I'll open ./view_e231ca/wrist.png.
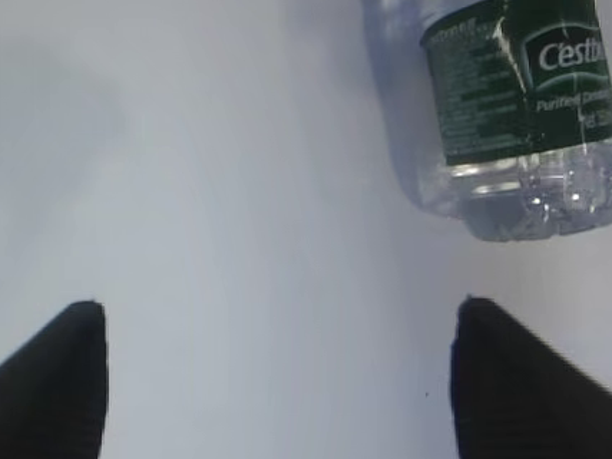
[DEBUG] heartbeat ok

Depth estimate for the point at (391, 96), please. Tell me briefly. Approximately 0.289 m.
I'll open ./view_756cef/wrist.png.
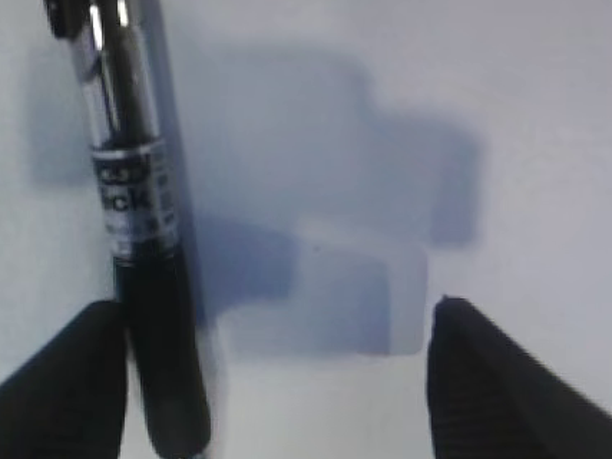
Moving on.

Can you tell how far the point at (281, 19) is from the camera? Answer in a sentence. The point at (281, 19) sits about 0.108 m away.
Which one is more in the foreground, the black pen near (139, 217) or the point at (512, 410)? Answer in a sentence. The point at (512, 410) is closest.
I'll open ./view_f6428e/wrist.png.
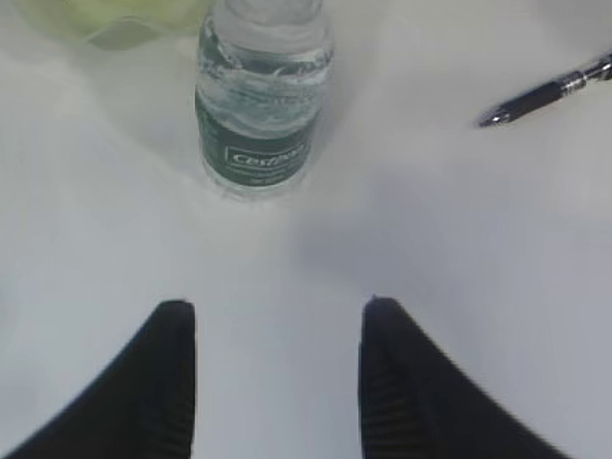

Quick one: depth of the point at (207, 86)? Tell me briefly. 0.295 m, roughly.
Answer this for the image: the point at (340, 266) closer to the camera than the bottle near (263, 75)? No.
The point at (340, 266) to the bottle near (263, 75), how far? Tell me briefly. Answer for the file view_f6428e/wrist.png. Somewhere around 0.138 m.
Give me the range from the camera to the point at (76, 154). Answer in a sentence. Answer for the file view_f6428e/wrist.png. The depth is 0.384 m.
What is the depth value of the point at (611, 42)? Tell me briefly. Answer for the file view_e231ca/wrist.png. 0.292 m, roughly.
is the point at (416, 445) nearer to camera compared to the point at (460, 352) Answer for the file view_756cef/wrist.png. No.
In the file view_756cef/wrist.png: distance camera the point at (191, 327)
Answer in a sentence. It's 0.122 m away.
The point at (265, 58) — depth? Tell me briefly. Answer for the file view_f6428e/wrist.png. 0.266 m.
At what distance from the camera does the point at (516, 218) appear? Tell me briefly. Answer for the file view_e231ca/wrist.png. Somewhere near 0.247 m.
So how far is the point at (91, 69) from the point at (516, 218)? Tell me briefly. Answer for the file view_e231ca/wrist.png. Roughly 0.174 m.
